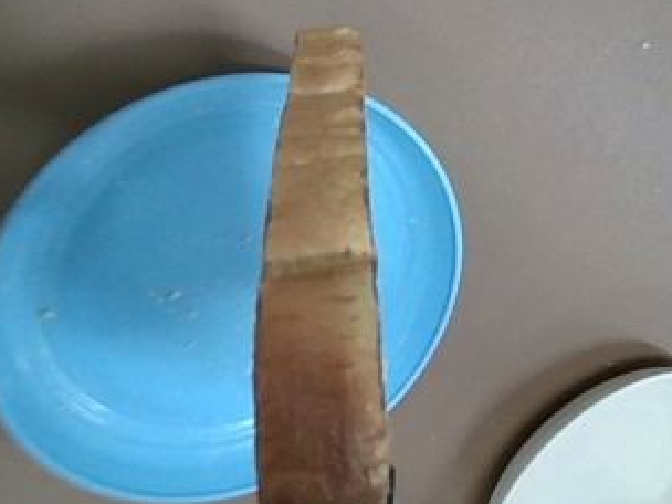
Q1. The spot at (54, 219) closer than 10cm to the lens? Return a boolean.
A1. False

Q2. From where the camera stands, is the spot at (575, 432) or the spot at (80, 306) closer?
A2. spot at (80, 306)

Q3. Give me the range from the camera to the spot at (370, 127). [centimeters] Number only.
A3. 34.7

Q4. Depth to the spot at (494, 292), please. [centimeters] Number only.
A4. 44.4

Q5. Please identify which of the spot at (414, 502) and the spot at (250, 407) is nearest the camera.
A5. spot at (250, 407)

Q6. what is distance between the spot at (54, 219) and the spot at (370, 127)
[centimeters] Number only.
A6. 12.6

